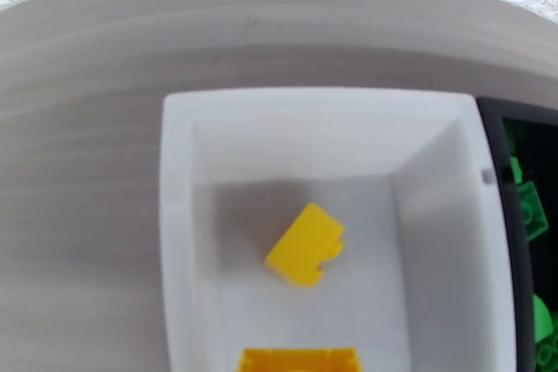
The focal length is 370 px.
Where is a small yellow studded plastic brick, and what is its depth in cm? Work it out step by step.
Location: (310, 243)
Endpoints: (284, 279), (332, 217)
Size in the image = sqrt((332 - 284)**2 + (279 - 217)**2) = 78 px
Actual size ~ 3.3 cm
Depth = focal length * actual size / size in the image = 370 * 3.3 / 78 = 15.7 cm
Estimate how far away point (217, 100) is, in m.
0.115
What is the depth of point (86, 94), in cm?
19.0
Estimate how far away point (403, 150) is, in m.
0.163
